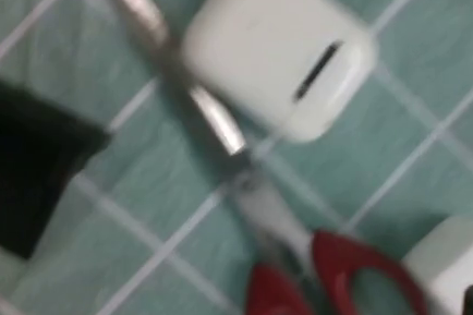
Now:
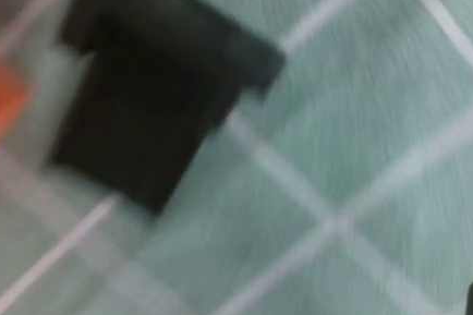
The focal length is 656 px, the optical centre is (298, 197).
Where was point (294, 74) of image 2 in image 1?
[122, 146]
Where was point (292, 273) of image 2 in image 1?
[135, 290]
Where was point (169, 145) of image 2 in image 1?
[34, 200]
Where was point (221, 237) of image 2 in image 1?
[79, 269]
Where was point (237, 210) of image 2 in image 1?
[89, 247]
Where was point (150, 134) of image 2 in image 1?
[20, 194]
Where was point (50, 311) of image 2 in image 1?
out of view
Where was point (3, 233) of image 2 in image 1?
out of view
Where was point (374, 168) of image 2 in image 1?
[186, 206]
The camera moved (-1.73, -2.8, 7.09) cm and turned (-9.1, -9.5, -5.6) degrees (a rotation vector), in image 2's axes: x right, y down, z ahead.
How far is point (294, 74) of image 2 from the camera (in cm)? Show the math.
In image 1: (122, 146)
Lens distortion: small
With the camera's turn undone = (122, 146) rotated by (9.1, 9.5, 5.6) degrees = (242, 30)
Parallax in x = 242 - 294 = -52 px
Pixels from centre = 242 - 298 = -56 px
Depth = (focal length * move right - pixels from centre * move ahead) / parallax = (656 * (-1.73) - (-56) * 7.09) / (-52) = (-1134.88 - (-397.04)) / (-52) = -737.84 / (-52) = 14.2 cm
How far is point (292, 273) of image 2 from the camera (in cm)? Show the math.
In image 1: (135, 290)
Lens distortion: small
With the camera's turn undone = (135, 290) rotated by (9.1, 9.5, 5.6) degrees = (245, 174)
Parallax in y = 174 - 273 = -99 px
Pixels from centre = 174 - 197 = -23 px
Depth = (focal length * move down - pixels from centre * move ahead) / parallax = (656 * (-2.8) - (-23) * 7.09) / (-99) = (-1836.8 - (-163.07)) / (-99) = -1673.73 / (-99) = 16.9 cm
